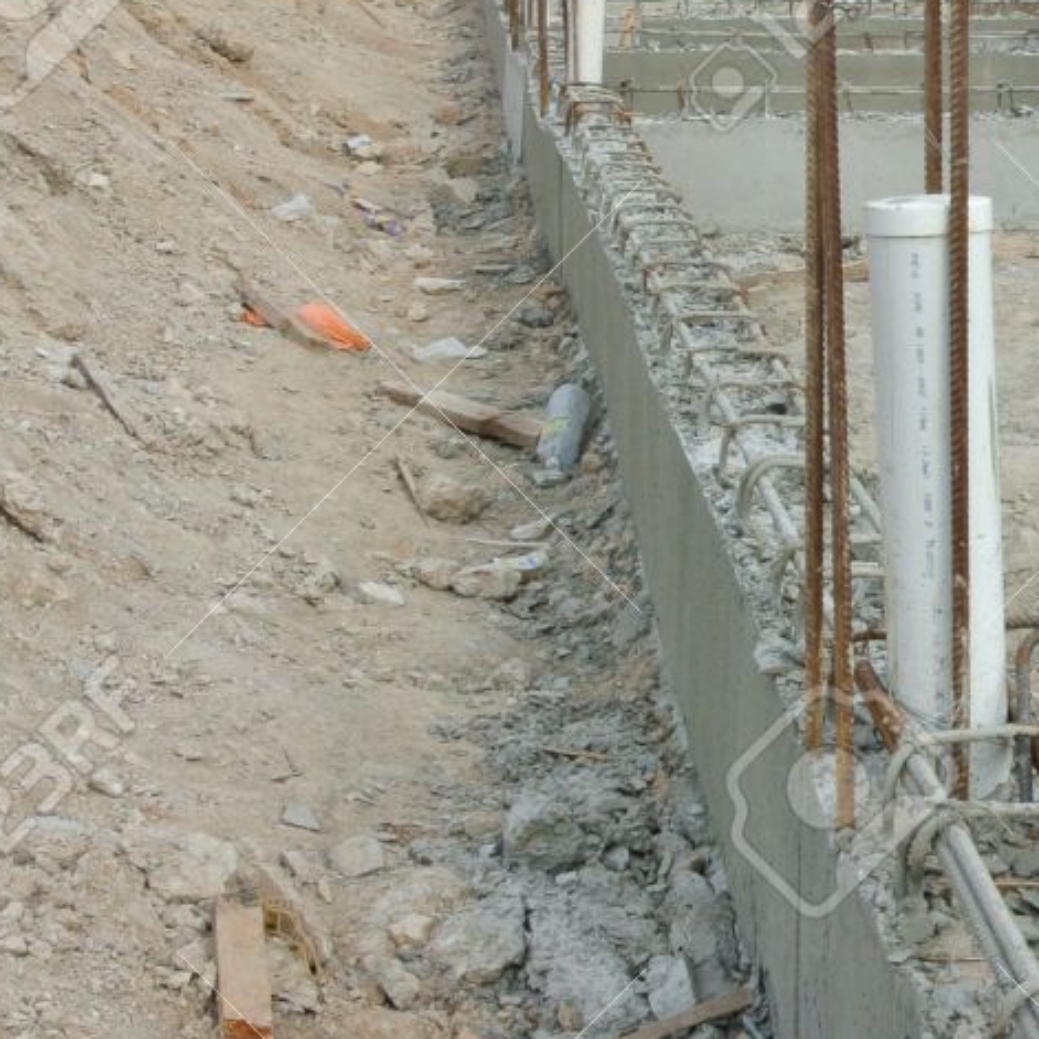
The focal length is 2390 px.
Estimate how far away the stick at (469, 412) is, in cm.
545.0
